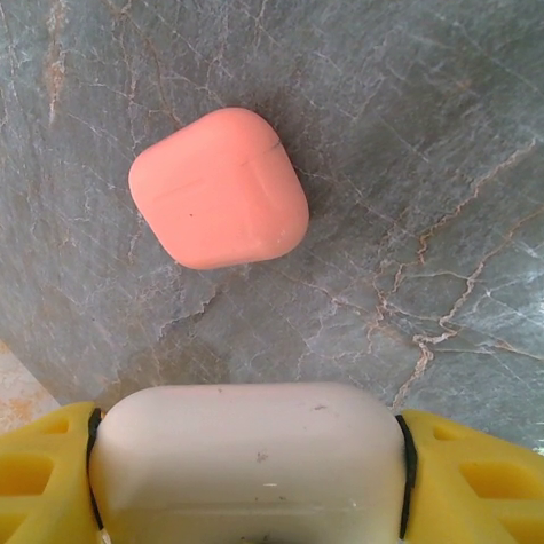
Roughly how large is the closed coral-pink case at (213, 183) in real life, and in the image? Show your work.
True span: about 4.3 cm
Endpoints: (182, 128), (258, 260)
Span in the image = sqrt((258 - 182)^2 + (260 - 128)^2) = 152 px
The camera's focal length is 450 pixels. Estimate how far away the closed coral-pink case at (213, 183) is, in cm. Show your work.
Depth = focal length * true span / span in the image = 450 * 4.3 / 152 = 12.7 cm
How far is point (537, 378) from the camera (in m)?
0.122
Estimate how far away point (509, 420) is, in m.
0.136
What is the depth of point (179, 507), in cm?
7.4
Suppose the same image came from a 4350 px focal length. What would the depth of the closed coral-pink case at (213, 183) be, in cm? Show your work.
Depth = focal length * true span / span in the image = 4350 * 4.3 / 152 = 123.1 cm
